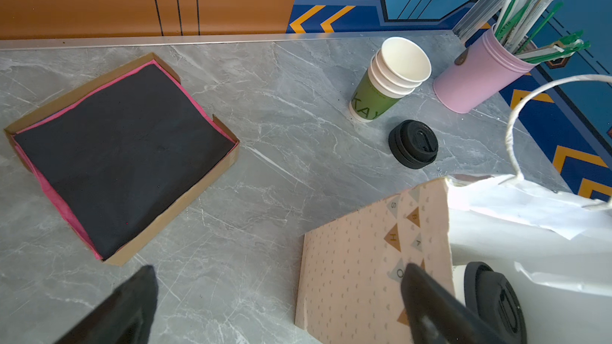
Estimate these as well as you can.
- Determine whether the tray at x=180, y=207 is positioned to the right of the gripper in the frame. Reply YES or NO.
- NO
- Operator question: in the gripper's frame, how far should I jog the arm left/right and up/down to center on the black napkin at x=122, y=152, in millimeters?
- 213 millimeters left / 82 millimeters down
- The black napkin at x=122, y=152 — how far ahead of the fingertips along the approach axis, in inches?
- 9.0 inches
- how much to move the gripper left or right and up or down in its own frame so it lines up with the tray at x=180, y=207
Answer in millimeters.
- 134 millimeters left / 140 millimeters down
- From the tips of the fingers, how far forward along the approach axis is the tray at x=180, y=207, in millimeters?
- 195 millimeters
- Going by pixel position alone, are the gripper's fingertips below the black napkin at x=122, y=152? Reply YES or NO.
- YES
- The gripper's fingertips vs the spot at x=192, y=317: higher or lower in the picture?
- higher
